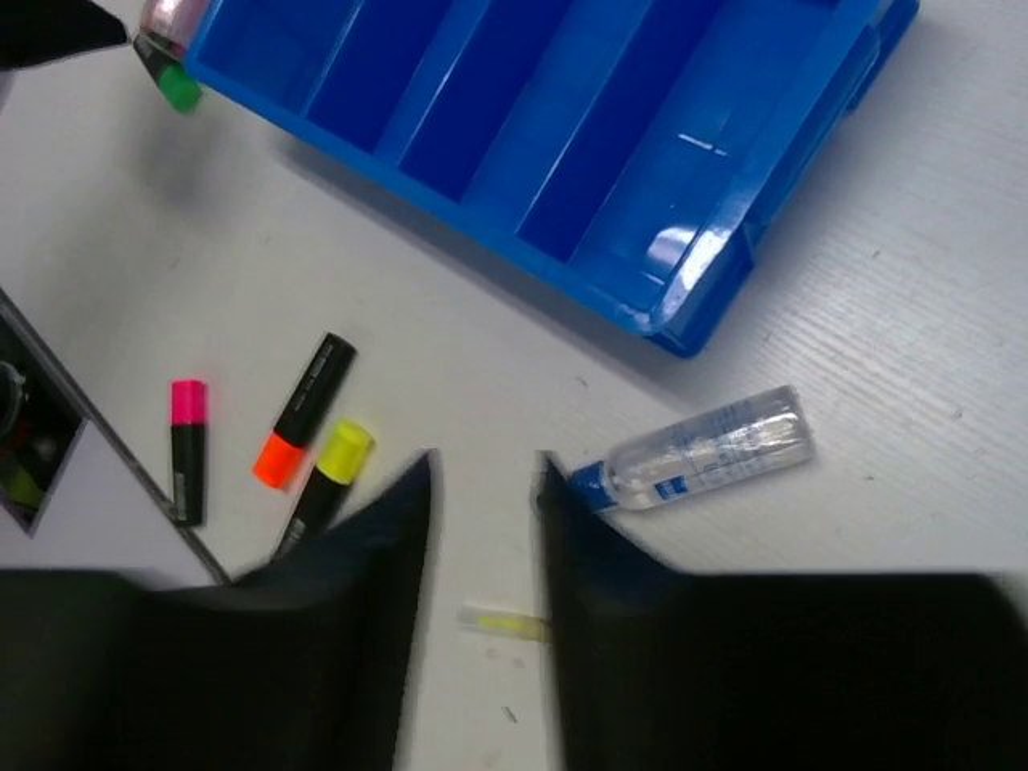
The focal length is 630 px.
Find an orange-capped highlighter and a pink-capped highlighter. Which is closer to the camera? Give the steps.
Orange-capped highlighter: pixel (294, 432), depth ≈ 39.7 cm
Pink-capped highlighter: pixel (187, 392), depth ≈ 44.9 cm
Compare the depths: 39.7 < 44.9
Closer: orange-capped highlighter
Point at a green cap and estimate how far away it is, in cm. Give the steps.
Position in the image: (180, 89)
Edges: (162, 72), (195, 105)
Apparent size = √((195 − 162)² + (105 − 72)²) = 47 px
Actual size ≈ 3.6 cm
Depth = focal length × actual size ÷ apparent size = 630 × 3.6 ÷ 47 = 48.3 cm
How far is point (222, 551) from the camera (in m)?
0.435
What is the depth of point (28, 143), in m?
0.619
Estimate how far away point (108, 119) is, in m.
0.559
